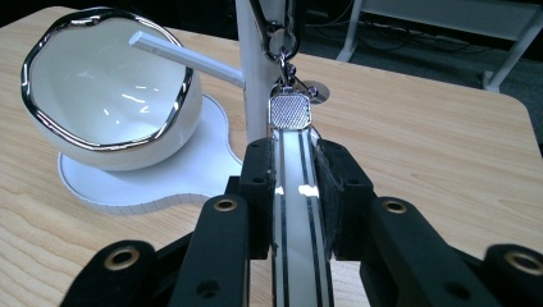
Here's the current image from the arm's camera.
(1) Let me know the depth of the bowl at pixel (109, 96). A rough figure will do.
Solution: 10 inches
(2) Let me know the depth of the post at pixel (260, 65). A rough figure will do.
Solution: 4 inches
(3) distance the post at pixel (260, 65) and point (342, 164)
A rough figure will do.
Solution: 2 inches
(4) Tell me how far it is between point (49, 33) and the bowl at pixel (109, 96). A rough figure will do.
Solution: 3 inches
